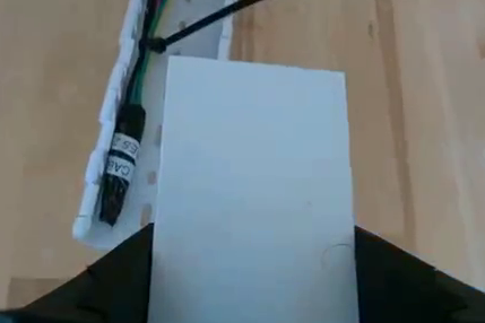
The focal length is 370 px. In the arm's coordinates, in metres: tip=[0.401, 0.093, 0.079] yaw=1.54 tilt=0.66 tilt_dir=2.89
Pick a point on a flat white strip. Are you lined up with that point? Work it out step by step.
Flat white strip: at (249, 181)
Spot straight below the gripper: (257, 243)
Offset right in the image ≈ -0.008 m
Offset up in the image ≈ 0.012 m
Image right, in the arm's axes = (cos(yaw), sin(yaw)) = (cos(1.54), sin(1.54)) = (0.031, 1.000)
Image up, in the arm's axes = (-sin(yaw), cos(yaw)) = (-1.000, 0.031)
Move = offset right × image right + offset up × image up = -0.008 × (0.031, 1.000) + 0.012 × (-1.000, 0.031) = (-0.012, -0.008) m
Goal = tip + move = (0.401, 0.093) + (-0.012, -0.008) = (0.389, 0.085) m
Length of the move = √((-0.012)² + (-0.008)²) = 0.014 m
Lined up (within 0.02 m)? 0.014 < 0.02, so yes
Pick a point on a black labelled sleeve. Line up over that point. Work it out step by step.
Black labelled sleeve: at (122, 157)
Spot straight below the gripper: (257, 243)
Offset right in the image ≈ -0.050 m
Offset up in the image ≈ 0.049 m
Image right, in the arm's axes = (cos(yaw), sin(yaw)) = (cos(1.54), sin(1.54)) = (0.031, 1.000)
Image up, in the arm's axes = (-sin(yaw), cos(yaw)) = (-1.000, 0.031)
Move = offset right × image right + offset up × image up = -0.050 × (0.031, 1.000) + 0.049 × (-1.000, 0.031) = (-0.051, -0.048) m
Goal = tip + move = (0.401, 0.093) + (-0.051, -0.048) = (0.350, 0.045) m
Length of the move = √((-0.051)² + (-0.048)²) = 0.070 m
Lined up already (within 0.02 m)? 0.070 ≥ 0.02, so no
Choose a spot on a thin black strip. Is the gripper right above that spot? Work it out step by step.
Thin black strip: at (245, 2)
Spot straight below the gripper: (257, 243)
Offset right in the image ≈ 0.019 m, after correcting for the viewing angle (in raw pixels, the point is left of the landing spot)
Offset up in the image ≈ 0.168 m
Image right, in the arm's axes = (cos(yaw), sin(yaw)) = (cos(1.54), sin(1.54)) = (0.031, 1.000)
Image up, in the arm's axes = (-sin(yaw), cos(yaw)) = (-1.000, 0.031)
Move = offset right × image right + offset up × image up = 0.019 × (0.031, 1.000) + 0.168 × (-1.000, 0.031) = (-0.167, 0.024) m
Goal = tip + move = (0.401, 0.093) + (-0.167, 0.024) = (0.234, 0.117) m
Length of the move = √((-0.167)² + 0.024²) = 0.169 m
Lined up (within 0.02 m)? 0.169 ≥ 0.02, so no
